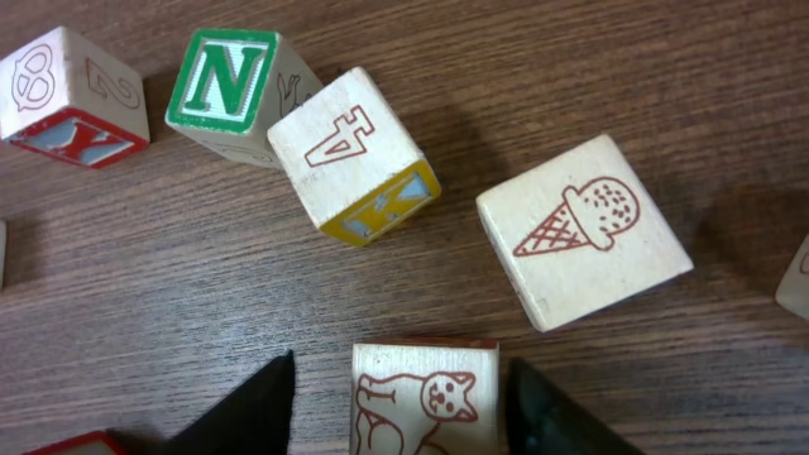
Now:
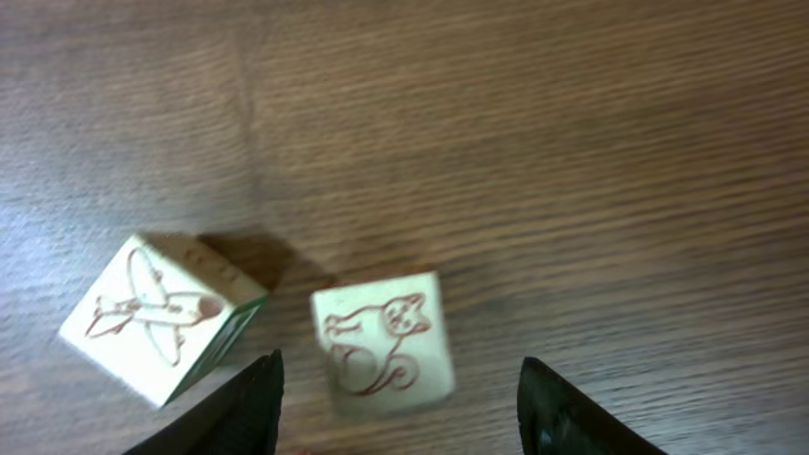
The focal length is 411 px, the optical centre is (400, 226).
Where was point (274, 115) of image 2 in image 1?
out of view
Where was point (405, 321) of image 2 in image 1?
moved
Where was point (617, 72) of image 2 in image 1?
out of view
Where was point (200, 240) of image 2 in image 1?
out of view
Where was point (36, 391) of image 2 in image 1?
out of view
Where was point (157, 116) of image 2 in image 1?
out of view
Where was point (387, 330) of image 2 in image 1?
moved
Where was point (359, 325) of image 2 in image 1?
moved
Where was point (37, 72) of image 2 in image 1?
out of view
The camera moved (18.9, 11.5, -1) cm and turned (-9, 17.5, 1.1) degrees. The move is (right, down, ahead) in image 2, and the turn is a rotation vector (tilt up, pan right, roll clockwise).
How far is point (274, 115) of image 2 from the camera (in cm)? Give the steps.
In image 1: out of view, so can't triangulate
Depth ≈ 12.8 cm
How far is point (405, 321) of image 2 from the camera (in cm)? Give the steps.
In image 1: it moved, so can't triangulate
Depth ≈ 9.7 cm
